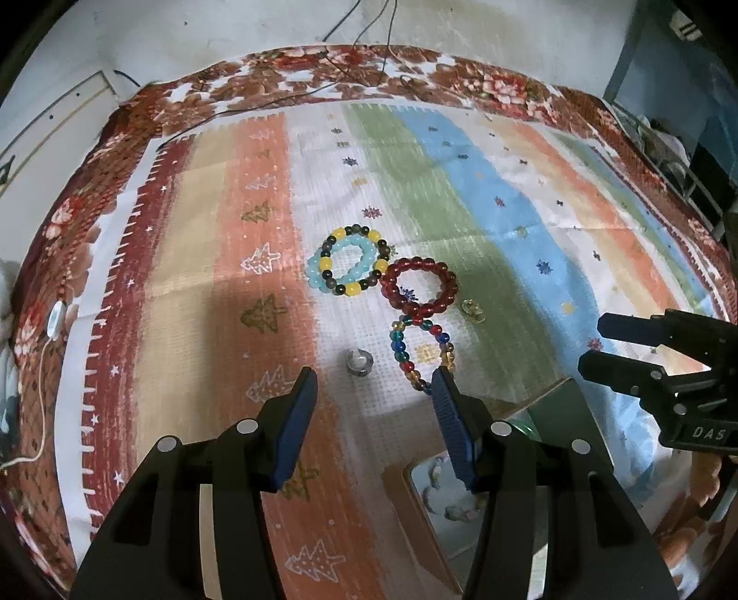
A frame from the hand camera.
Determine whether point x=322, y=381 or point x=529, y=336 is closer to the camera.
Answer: point x=322, y=381
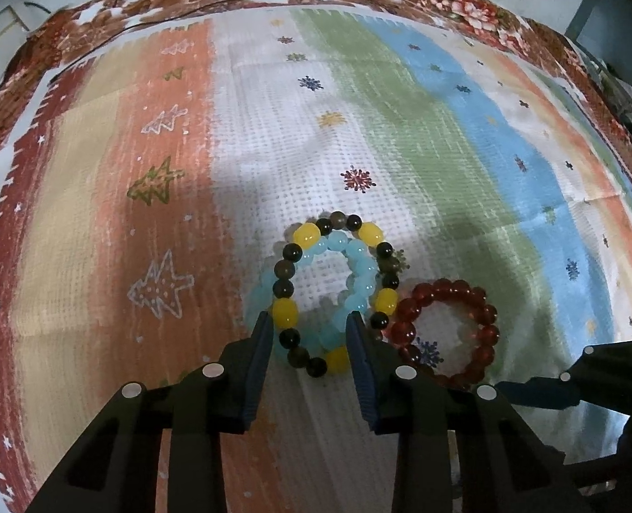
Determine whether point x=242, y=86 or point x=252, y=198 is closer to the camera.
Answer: point x=252, y=198
